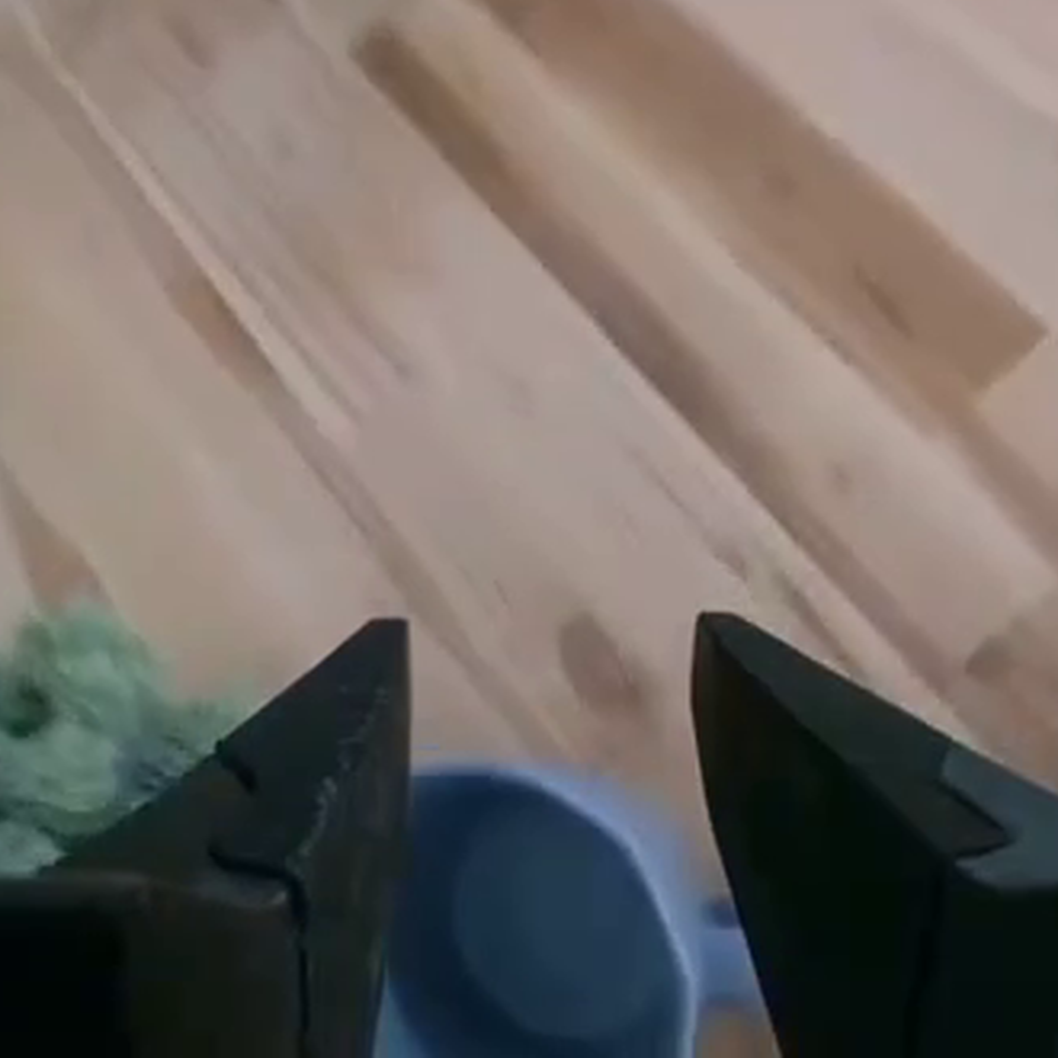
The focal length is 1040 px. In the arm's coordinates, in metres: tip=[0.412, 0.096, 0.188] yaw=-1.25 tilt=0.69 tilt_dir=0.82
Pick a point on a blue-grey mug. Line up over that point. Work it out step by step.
Blue-grey mug: at (572, 957)
Where the gripper would land: (760, 704)
Offset right in the picture: about -0.051 m
Offset up in the picture: about -0.065 m
Picture right, in the arm's axes = (cos(yaw), sin(yaw)) = (cos(-1.25), sin(-1.25)) = (0.315, -0.949)
Picture up, in the arm's axes = (-sin(yaw), cos(yaw)) = (0.949, 0.315)
Move = offset right * picture right + offset up * picture up = -0.051 * (0.315, -0.949) + (-0.065) * (0.949, 0.315) = (-0.078, 0.028) m
Goal = tip + move = (0.412, 0.096) + (-0.078, 0.028) = (0.334, 0.124) m
Distance to move = sqrt((-0.078)^2 + 0.028^2) = 0.083 m
Lined up to begin with (within 0.02 m)? 0.083 >= 0.02, so no
